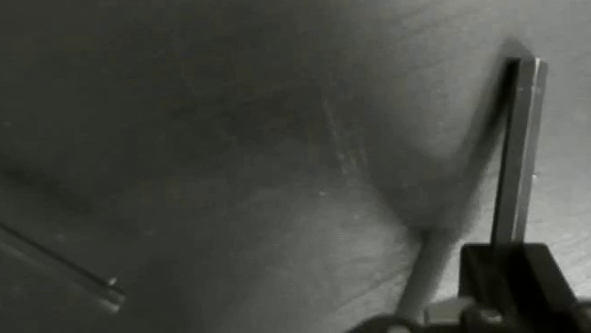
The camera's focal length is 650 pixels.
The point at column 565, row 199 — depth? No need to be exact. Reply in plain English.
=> The range from the camera to the point at column 565, row 199 is 19 cm.
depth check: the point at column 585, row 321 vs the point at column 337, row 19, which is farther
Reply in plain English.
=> Comparing the point at column 585, row 321 with the point at column 337, row 19, the object at greater depth is the point at column 337, row 19.
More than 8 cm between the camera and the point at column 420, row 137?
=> yes
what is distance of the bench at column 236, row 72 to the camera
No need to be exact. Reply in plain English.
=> The distance from the camera to the bench at column 236, row 72 is 17 cm.
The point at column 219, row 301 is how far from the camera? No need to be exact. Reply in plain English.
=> From the viewpoint of this photo, the point at column 219, row 301 is 18 cm away.
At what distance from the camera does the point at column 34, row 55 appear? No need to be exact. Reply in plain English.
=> Looking through the camera, the point at column 34, row 55 is about 16 cm away.
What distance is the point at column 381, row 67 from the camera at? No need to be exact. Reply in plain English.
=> From where the picture was taken, the point at column 381, row 67 is about 17 cm away.
